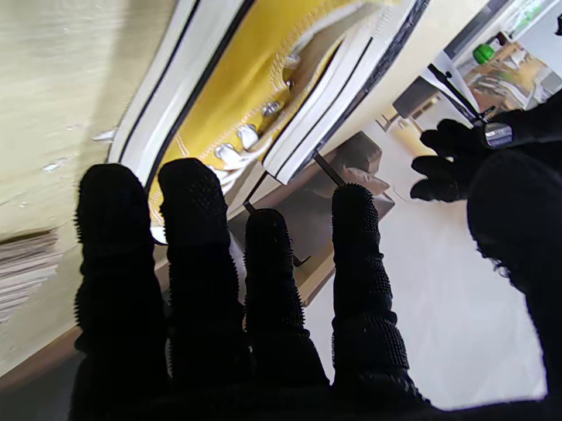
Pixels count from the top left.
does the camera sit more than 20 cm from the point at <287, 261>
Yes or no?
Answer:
no
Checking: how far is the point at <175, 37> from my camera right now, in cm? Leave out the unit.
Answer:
15.0
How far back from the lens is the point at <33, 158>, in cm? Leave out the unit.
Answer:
15.2
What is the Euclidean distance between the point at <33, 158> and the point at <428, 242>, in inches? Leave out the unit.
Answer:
30.4
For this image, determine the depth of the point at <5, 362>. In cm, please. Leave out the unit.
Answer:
35.4
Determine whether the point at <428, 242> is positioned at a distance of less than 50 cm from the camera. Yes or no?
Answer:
no
